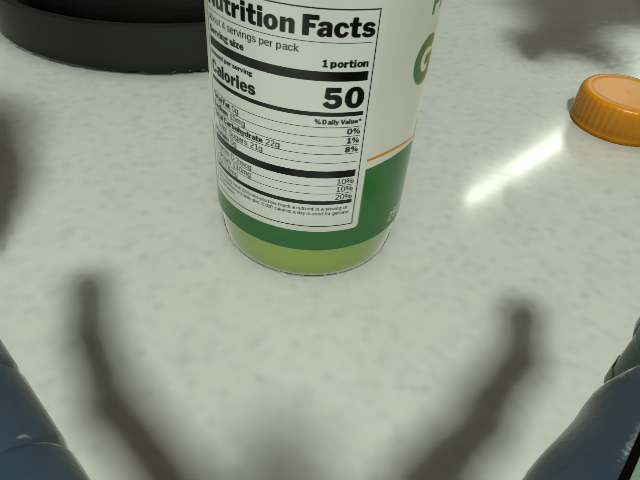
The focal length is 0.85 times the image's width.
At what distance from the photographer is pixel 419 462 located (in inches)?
4.74

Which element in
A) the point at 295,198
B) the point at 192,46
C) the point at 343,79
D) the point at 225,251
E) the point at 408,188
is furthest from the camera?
the point at 192,46

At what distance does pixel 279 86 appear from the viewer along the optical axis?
4.74 inches

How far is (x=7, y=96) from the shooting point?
0.748ft

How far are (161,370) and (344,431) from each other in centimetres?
4.7

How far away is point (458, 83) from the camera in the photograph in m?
0.27

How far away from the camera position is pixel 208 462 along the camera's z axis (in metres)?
0.12

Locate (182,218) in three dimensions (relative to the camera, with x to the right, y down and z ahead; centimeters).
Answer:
(-4.4, -0.7, 17.7)

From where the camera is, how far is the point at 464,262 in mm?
170

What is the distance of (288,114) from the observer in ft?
0.41

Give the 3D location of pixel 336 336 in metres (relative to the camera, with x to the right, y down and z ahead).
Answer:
(0.004, 0.026, 0.145)

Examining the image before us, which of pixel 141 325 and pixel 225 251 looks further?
pixel 225 251

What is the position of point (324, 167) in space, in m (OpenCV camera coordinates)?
(0.001, -0.018, 0.133)

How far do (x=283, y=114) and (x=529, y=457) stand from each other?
0.10 metres

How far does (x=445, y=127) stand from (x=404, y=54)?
0.12 metres

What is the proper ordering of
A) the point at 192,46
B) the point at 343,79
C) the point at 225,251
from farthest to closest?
the point at 192,46 → the point at 225,251 → the point at 343,79

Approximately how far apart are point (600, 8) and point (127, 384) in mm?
386

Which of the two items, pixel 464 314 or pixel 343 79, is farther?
pixel 464 314

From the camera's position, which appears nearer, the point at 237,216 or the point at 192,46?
the point at 237,216

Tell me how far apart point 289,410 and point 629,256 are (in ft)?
0.41

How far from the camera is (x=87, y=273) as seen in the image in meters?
0.16

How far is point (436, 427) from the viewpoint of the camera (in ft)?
0.42

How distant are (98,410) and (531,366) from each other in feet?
0.35
